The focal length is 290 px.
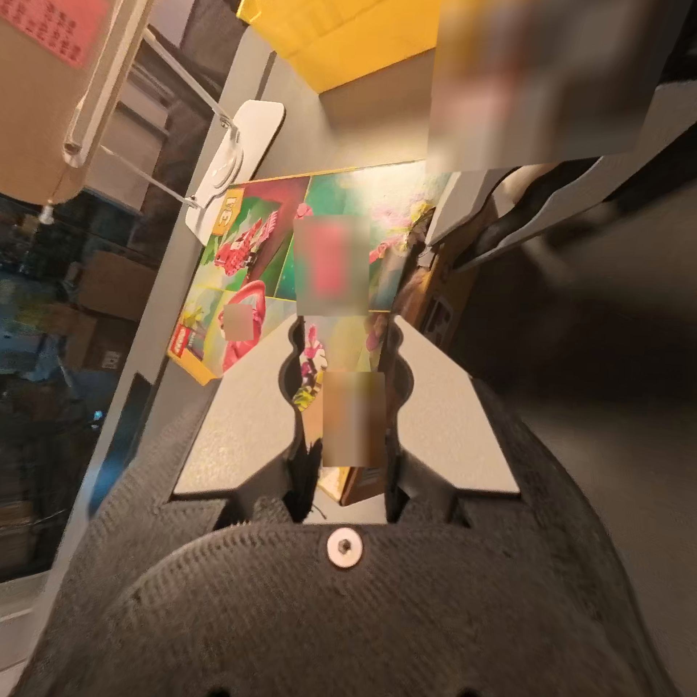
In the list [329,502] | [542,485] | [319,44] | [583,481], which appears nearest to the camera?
[542,485]

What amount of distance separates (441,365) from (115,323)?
123.48 inches

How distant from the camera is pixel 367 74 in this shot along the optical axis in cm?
30.8

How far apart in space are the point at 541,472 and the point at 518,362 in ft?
0.382

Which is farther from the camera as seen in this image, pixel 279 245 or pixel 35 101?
pixel 35 101

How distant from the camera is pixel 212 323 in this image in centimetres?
26.3

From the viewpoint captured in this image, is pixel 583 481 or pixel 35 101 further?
pixel 35 101

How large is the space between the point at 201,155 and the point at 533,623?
72.4cm

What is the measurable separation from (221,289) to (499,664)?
0.924 feet

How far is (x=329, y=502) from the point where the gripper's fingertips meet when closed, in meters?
0.149

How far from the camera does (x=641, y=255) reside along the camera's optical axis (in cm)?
14.6

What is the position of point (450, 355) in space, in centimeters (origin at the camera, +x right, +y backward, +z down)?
(6.7, -19.2, 0.5)

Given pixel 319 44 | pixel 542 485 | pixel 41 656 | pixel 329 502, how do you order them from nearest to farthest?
pixel 41 656 < pixel 542 485 < pixel 329 502 < pixel 319 44

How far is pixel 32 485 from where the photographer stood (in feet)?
9.855

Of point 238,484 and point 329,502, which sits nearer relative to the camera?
point 238,484

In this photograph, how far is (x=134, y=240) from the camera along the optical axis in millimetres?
3205

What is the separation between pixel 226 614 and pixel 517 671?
0.040 meters

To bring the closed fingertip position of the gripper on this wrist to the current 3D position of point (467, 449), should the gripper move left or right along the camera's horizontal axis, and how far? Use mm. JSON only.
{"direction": "right", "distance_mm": 29}

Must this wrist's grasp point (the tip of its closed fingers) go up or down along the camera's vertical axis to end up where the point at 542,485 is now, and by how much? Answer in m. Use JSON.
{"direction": "down", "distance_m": 0.045}

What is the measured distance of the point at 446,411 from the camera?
0.270 feet

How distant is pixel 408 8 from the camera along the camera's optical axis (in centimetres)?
23.4

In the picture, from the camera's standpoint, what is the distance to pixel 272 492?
0.068 metres

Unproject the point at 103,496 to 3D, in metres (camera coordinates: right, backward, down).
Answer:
(-0.398, -0.475, 0.240)

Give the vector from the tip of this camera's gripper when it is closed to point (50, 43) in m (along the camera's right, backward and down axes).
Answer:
(-0.310, -0.151, -0.302)

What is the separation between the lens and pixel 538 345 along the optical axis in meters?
0.164

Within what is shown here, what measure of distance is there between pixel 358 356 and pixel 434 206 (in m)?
0.089

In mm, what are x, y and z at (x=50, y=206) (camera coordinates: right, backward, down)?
(-343, -336, -164)
